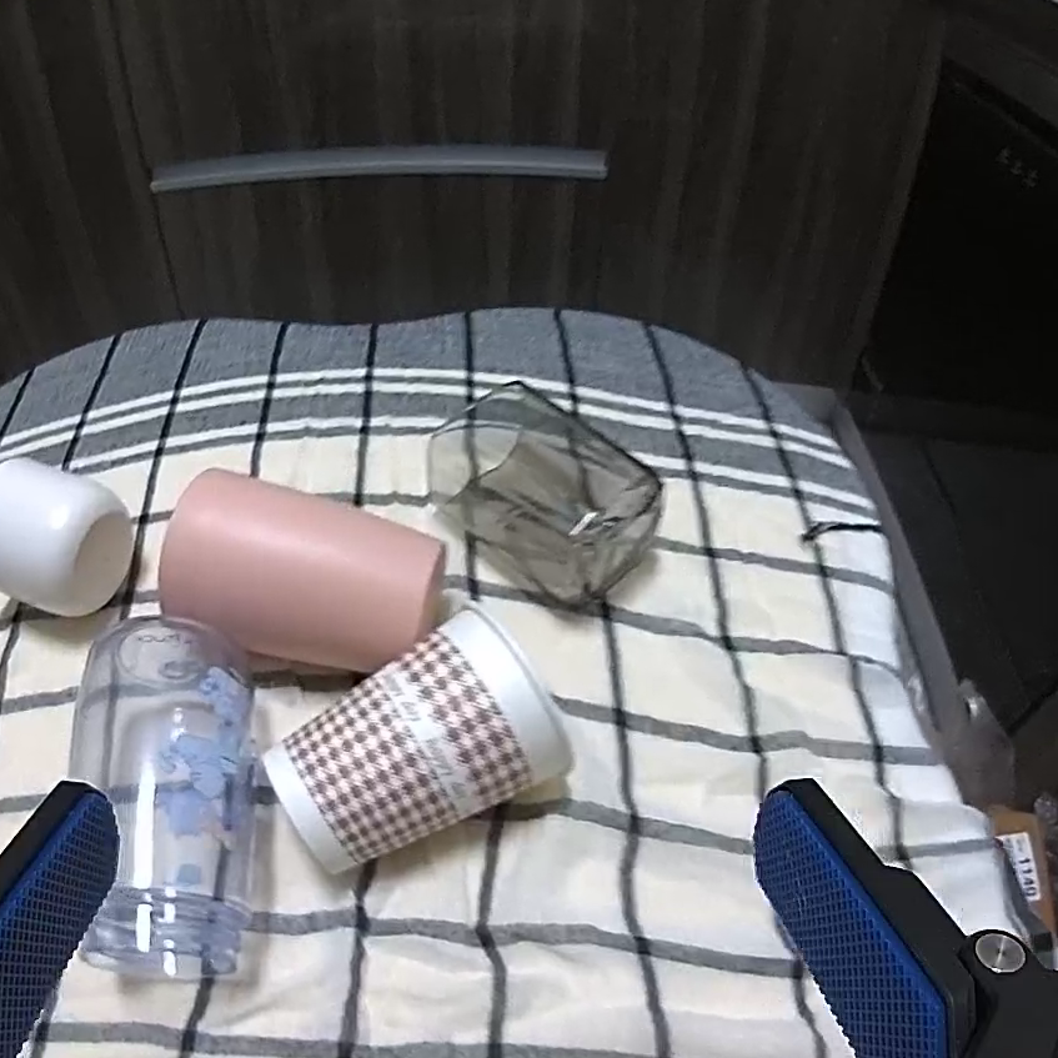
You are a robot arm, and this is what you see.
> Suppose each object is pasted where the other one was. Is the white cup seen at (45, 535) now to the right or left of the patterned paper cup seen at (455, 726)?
right
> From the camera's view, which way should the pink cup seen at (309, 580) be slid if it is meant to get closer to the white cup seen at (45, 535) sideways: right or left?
left
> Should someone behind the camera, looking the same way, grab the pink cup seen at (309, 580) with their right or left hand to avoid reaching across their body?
left
